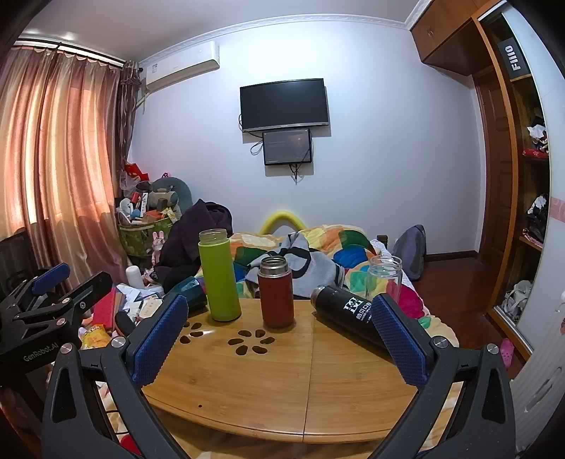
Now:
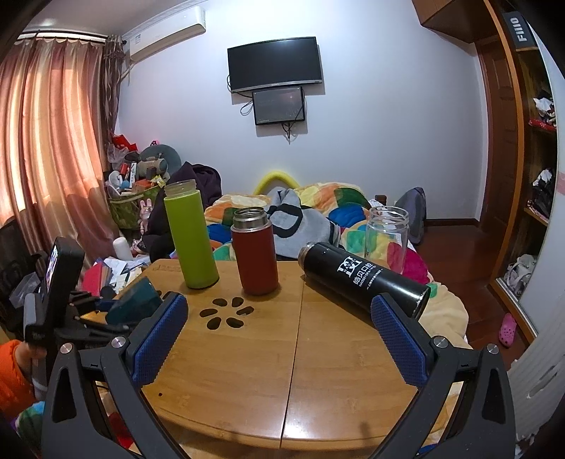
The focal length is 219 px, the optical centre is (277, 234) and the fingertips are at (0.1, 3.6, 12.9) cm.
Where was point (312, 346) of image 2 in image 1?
[323, 366]
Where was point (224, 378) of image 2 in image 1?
[254, 391]
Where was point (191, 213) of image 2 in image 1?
[222, 259]
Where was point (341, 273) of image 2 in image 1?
[346, 310]
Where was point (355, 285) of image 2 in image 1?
[357, 320]
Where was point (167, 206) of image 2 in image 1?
[201, 250]
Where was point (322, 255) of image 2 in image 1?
[331, 296]
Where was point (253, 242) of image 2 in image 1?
[275, 286]
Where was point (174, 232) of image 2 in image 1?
[206, 275]
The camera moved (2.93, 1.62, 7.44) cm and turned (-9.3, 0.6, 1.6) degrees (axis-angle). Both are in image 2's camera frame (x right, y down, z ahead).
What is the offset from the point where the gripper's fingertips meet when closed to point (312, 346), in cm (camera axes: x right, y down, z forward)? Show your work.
Match in image 1: (323, 366)
Lens distortion: too large to triangulate
Depth ≈ 23.0 cm
Right of the camera ≈ 4.0 cm
Down from the camera ≈ 13.1 cm
Offset = (right, down, depth) − fingertips = (4.0, 13.1, 23.0) − (0.1, 3.6, 12.9) = (3.9, 9.5, 10.1) cm
Between the fingers? no
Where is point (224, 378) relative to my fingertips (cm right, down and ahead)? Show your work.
Match in image 1: (254, 391)
Lens distortion: too large to triangulate
Depth ≈ 19.3 cm
Right of the camera ≈ -5.7 cm
Down from the camera ≈ 15.4 cm
Offset = (right, down, depth) − fingertips = (-5.7, 15.4, 19.3) − (0.1, 3.6, 12.9) = (-5.8, 11.8, 6.4) cm
Between the fingers? no
